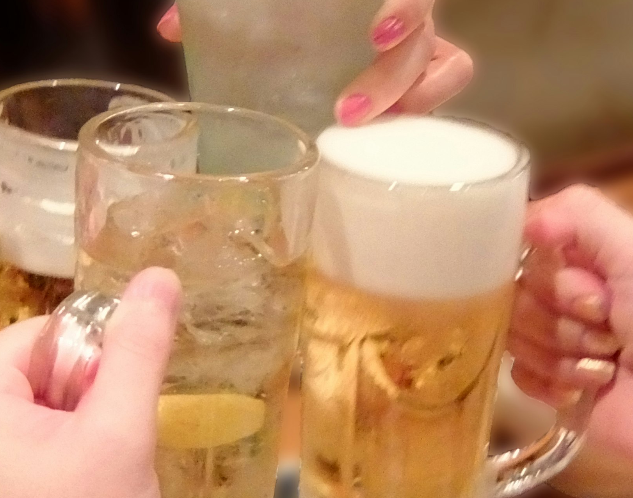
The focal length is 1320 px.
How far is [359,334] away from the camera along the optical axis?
1.97 ft

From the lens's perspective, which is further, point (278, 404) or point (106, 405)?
point (278, 404)

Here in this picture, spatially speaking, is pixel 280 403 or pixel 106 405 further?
pixel 280 403

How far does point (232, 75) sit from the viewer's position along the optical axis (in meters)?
0.63

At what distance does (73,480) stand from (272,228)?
0.45 ft

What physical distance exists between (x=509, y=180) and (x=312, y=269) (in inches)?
3.9

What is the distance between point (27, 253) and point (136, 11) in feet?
4.06

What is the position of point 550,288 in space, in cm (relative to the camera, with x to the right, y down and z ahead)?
(13, 2, 72)

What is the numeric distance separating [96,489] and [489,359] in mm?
211

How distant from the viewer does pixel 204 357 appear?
0.58 meters

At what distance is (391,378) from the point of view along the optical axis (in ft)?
1.98

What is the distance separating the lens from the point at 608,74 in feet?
10.4

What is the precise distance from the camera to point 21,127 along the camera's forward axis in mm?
629

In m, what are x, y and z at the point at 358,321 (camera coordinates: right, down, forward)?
(0.02, 0.03, 0.60)

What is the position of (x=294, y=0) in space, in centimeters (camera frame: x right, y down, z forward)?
(-1, -11, 60)

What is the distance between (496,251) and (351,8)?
5.2 inches

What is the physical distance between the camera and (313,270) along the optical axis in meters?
0.61

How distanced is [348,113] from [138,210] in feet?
0.41

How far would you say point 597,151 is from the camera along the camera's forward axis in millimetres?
3200

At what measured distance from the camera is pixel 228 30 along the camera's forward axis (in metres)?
0.61
